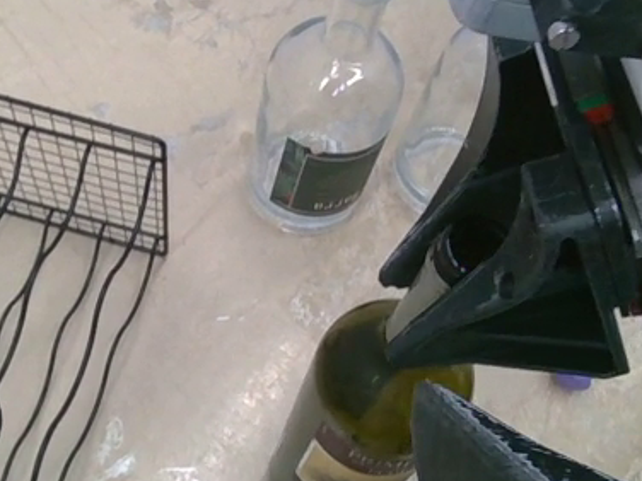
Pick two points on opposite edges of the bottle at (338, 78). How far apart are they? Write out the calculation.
True size ~ 8.7 cm
Opposite edges: (269, 65), (401, 91)
Size in pixels = sqrt((401 - 269)**2 + (91 - 65)**2) = 135 px
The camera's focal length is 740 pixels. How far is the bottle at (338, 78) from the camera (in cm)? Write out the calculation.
Distance from the camera = focal length * true size / size in pixels = 740 * 8.7 / 135 = 47.7 cm
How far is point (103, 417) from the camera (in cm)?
50.1
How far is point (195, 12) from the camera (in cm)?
67.9
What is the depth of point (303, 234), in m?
0.58
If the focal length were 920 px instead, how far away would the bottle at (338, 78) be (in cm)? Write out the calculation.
Distance from the camera = focal length * true size / size in pixels = 920 * 8.7 / 135 = 59.3 cm
